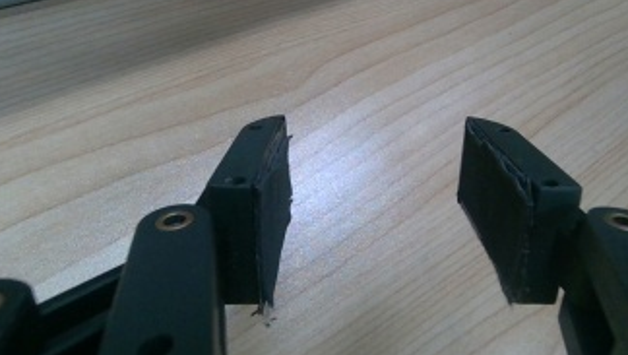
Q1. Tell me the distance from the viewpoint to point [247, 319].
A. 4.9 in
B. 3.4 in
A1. A

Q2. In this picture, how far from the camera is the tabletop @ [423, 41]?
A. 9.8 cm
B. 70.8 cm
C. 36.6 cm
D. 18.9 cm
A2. D

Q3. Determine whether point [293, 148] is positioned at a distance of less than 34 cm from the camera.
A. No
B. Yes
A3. B

